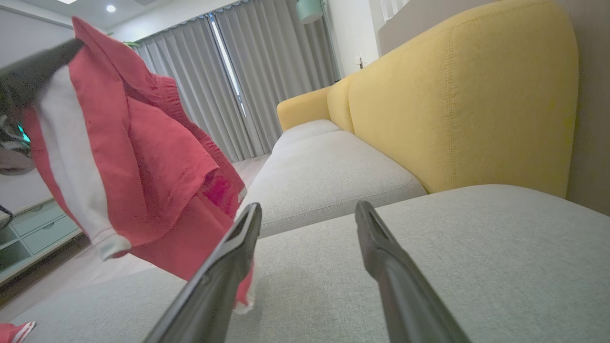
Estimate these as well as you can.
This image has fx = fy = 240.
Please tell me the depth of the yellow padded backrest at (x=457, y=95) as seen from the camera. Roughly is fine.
About 18 inches.
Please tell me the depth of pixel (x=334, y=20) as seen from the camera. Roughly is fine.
About 102 inches.
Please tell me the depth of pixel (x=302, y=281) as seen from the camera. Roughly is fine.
About 12 inches.
